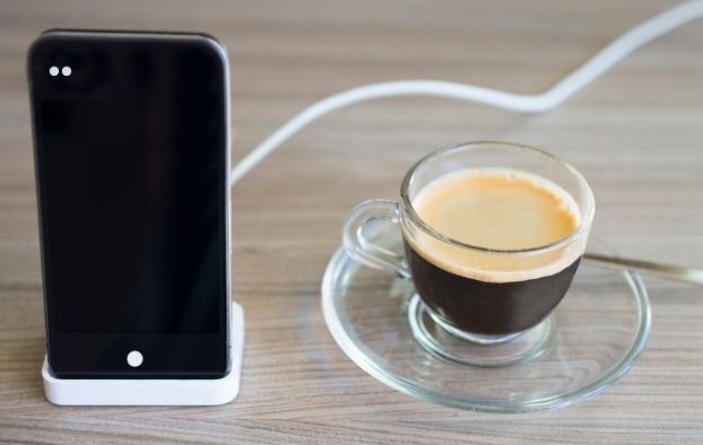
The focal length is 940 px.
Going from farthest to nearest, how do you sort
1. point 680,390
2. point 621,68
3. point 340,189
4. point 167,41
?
point 621,68
point 340,189
point 680,390
point 167,41

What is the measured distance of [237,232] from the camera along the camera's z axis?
1.95ft

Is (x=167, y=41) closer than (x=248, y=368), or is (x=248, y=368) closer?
(x=167, y=41)

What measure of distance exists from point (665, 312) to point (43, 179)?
13.4 inches

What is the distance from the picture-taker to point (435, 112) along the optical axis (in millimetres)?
728

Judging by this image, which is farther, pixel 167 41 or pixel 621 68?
pixel 621 68

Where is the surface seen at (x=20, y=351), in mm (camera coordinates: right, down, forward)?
(-169, 66, 485)

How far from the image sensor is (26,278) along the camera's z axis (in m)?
0.54

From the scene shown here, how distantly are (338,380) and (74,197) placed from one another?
6.3 inches

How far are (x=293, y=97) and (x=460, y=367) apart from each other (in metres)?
0.32

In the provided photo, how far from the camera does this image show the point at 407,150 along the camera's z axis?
27.0 inches

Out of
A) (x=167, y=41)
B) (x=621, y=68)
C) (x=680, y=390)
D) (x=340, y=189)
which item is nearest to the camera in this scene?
(x=167, y=41)

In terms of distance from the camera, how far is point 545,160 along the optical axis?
0.53 meters

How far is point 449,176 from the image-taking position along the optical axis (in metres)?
0.53

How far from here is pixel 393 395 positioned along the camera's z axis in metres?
0.47

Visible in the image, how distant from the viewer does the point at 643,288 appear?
55 centimetres

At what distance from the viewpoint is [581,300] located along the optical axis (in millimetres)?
540

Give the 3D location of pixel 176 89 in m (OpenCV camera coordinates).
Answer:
(-0.07, -0.06, 0.40)

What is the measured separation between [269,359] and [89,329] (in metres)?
0.09

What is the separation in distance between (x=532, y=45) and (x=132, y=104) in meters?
0.50

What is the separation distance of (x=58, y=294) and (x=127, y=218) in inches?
2.0

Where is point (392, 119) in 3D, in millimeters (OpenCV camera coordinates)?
(31, -79, 718)

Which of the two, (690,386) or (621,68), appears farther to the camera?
(621,68)
